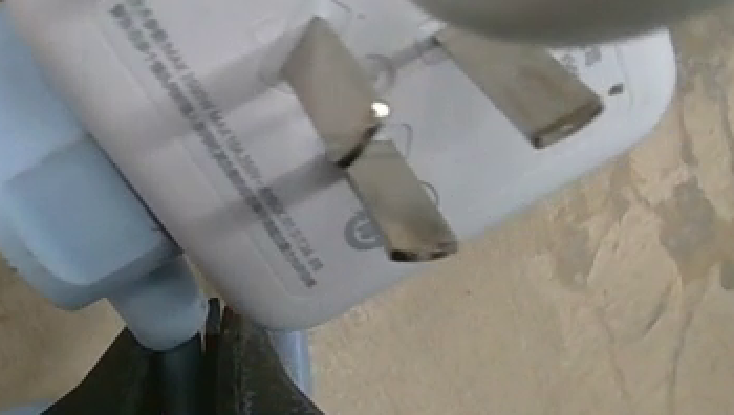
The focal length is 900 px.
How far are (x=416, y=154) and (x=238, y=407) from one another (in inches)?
1.41

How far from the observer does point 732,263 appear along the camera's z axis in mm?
279

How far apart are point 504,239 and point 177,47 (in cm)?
16.0

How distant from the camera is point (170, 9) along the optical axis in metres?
0.084

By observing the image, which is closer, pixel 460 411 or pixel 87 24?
pixel 87 24

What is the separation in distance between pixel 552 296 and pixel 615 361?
26 mm

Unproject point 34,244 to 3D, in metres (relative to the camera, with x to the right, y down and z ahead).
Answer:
(-0.035, 0.004, 0.091)

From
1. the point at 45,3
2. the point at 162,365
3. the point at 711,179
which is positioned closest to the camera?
the point at 45,3

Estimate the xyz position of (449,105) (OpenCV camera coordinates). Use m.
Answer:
(0.008, -0.011, 0.095)

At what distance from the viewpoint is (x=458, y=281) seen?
22.5 centimetres

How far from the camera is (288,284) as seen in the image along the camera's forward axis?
10.0 centimetres

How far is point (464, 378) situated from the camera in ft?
0.732

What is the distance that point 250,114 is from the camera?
90 mm

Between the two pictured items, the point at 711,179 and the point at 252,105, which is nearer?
the point at 252,105

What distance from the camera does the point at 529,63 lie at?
0.087m

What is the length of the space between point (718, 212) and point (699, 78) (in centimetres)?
4.0

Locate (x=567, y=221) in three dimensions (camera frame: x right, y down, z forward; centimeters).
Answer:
(5.2, 0.3, 24.6)

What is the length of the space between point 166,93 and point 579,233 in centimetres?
17.9

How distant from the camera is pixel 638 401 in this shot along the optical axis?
252 millimetres

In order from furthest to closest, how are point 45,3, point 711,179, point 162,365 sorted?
point 711,179 > point 162,365 > point 45,3

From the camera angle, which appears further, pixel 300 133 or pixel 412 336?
pixel 412 336

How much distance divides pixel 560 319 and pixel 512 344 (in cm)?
1.7

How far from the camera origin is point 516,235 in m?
0.237
